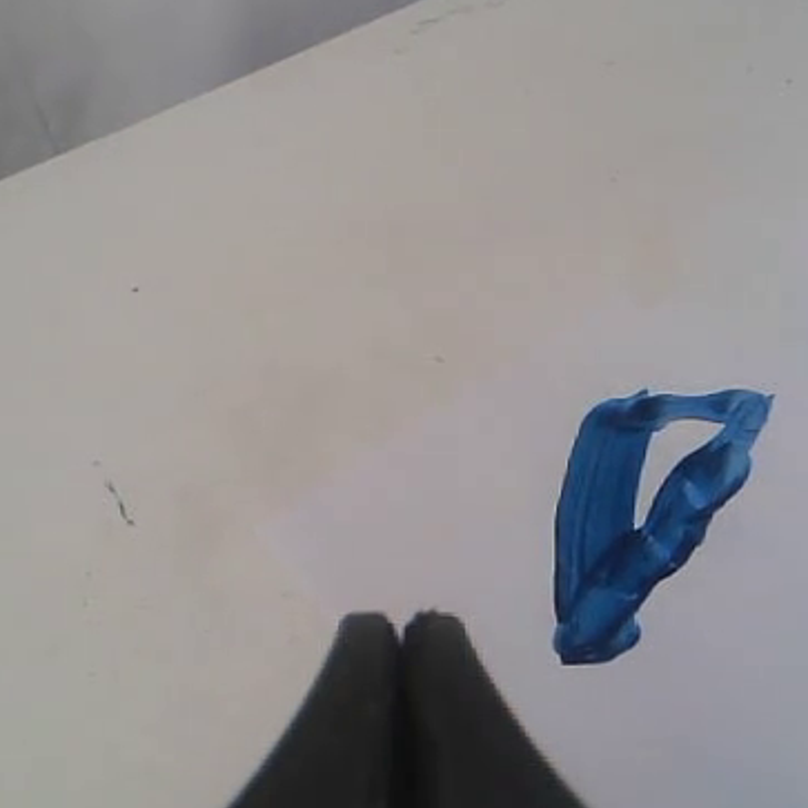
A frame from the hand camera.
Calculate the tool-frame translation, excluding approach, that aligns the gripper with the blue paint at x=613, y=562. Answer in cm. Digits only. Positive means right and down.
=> +8.0, +11.9
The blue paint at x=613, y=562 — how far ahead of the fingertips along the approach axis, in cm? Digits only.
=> 24.5
